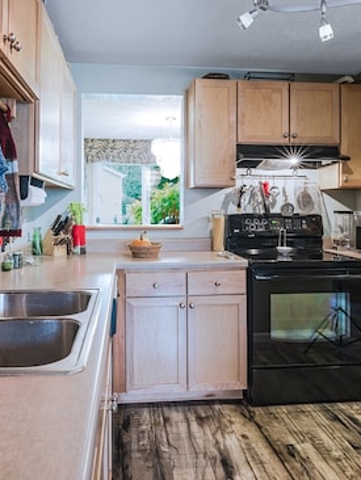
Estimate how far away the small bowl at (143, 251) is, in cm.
256.4
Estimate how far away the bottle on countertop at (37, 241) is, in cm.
263.9
